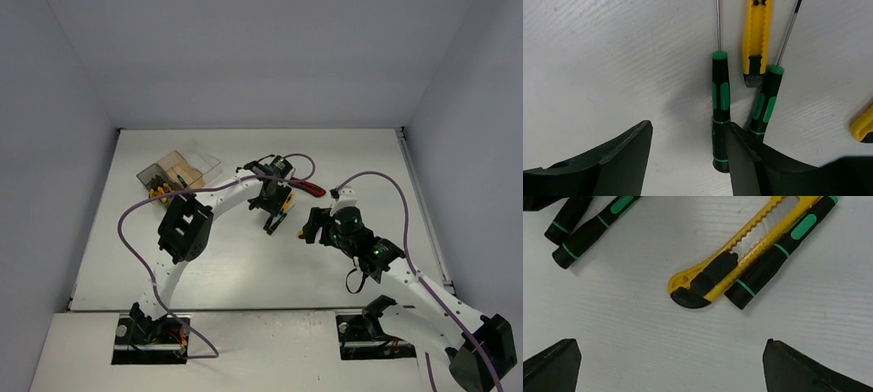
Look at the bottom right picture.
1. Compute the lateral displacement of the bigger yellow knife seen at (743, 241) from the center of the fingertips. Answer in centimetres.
Right 5.1 cm
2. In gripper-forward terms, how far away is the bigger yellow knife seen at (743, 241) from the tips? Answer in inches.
4.6 in
